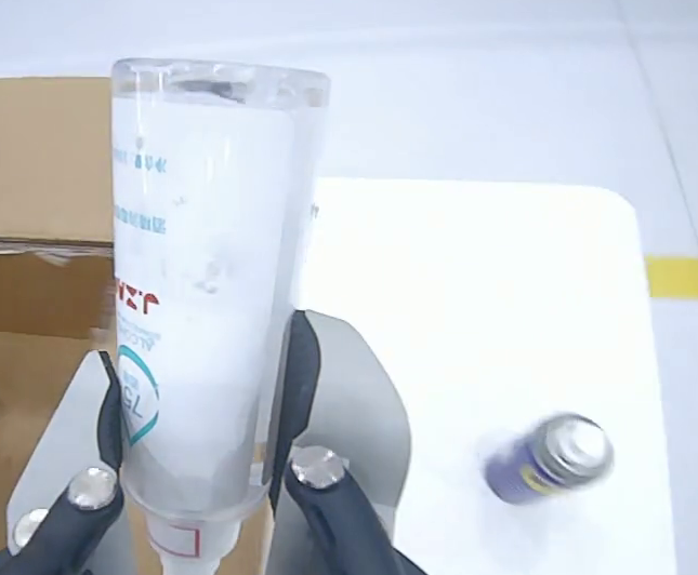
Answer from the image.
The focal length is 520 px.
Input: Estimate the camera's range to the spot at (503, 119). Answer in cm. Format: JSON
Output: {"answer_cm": 143.6}
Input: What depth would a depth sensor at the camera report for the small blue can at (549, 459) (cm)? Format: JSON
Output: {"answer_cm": 31.3}
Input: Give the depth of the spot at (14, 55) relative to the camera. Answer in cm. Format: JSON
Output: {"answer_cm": 151.1}
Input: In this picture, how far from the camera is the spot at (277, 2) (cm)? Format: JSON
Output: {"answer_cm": 163.4}
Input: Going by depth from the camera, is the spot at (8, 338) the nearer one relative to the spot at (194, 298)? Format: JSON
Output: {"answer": false}
